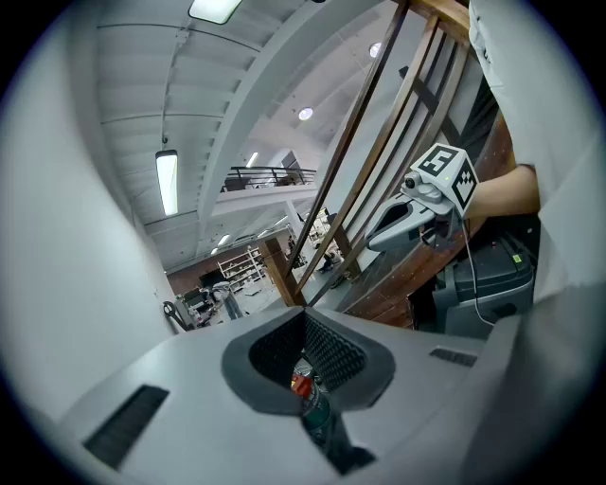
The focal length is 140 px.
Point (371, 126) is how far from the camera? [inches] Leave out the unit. 63.6
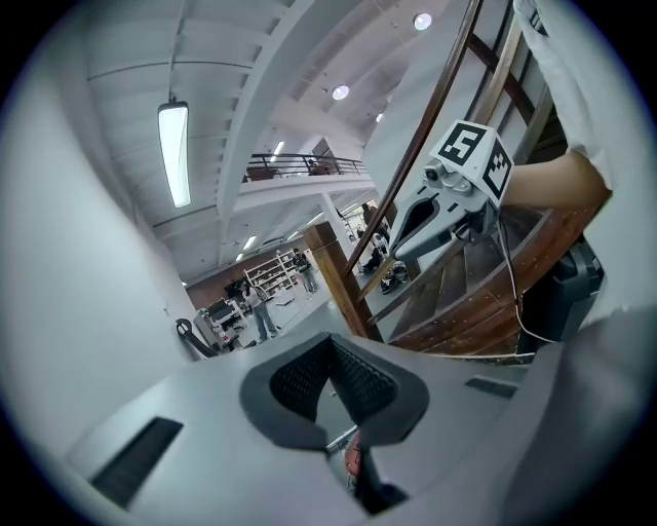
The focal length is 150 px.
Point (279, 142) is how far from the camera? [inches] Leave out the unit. 166.1
